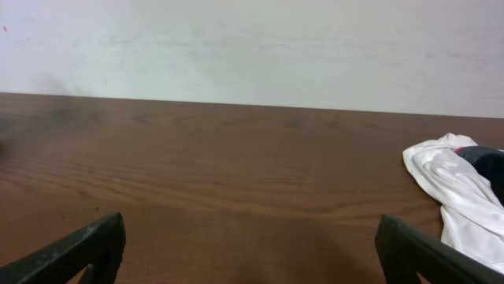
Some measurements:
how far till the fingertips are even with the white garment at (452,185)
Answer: roughly 0.202 m
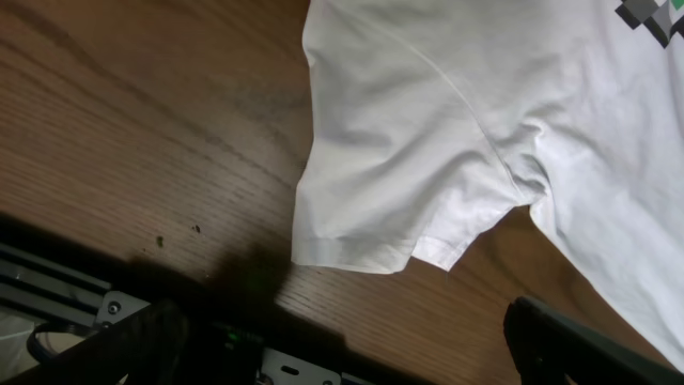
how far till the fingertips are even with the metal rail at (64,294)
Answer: roughly 0.139 m
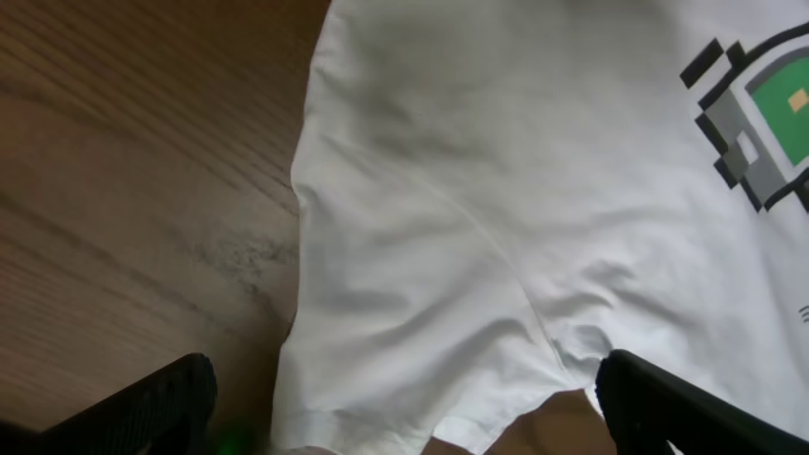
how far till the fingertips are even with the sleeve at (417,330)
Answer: roughly 0.120 m
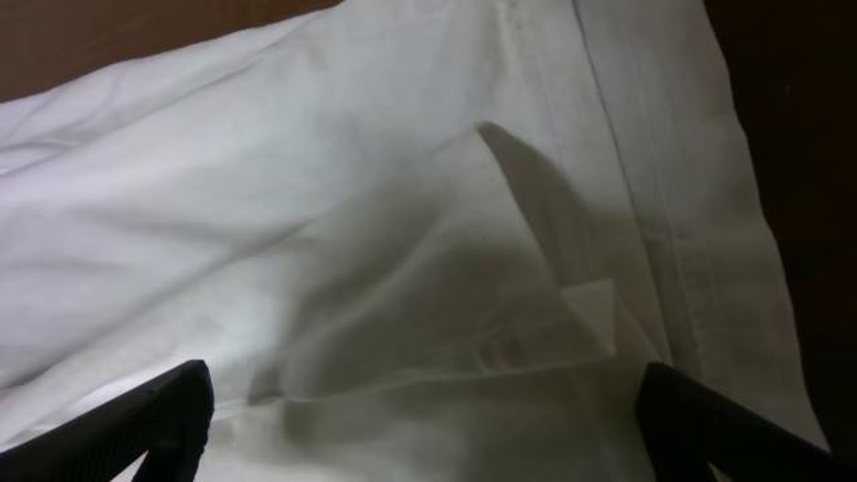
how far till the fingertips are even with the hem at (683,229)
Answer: roughly 0.022 m
